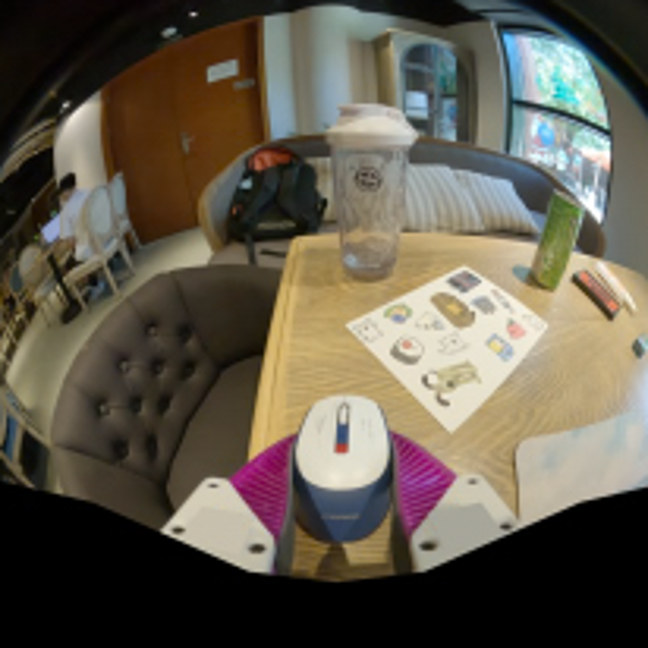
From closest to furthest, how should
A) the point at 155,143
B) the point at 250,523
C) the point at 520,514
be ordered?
1. the point at 250,523
2. the point at 520,514
3. the point at 155,143

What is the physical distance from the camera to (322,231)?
3.230ft

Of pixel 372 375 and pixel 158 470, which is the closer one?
pixel 372 375

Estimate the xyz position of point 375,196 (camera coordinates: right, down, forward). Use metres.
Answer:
(0.053, -0.135, 0.264)

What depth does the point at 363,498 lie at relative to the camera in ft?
0.34

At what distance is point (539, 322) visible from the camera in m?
0.27

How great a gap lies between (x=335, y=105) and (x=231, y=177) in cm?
174.9

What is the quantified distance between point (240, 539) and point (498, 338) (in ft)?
0.98

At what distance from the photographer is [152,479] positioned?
0.38 meters

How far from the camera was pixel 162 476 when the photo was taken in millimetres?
406

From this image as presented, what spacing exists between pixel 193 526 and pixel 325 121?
2.79m

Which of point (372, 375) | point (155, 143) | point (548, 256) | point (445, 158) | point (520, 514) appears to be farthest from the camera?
point (155, 143)

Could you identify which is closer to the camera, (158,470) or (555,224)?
(555,224)

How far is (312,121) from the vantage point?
6.751 ft

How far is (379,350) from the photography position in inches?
10.44

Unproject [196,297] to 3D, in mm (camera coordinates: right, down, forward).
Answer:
(-271, -58, 539)

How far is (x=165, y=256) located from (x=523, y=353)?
9.367 ft

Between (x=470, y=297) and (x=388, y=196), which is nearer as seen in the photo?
(x=388, y=196)

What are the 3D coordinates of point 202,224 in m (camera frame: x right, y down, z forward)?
(-0.472, -0.386, 0.947)

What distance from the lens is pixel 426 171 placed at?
1043 millimetres

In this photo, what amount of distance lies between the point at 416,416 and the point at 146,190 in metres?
3.44

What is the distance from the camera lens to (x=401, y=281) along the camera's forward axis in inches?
13.58

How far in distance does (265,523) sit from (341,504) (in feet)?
0.15
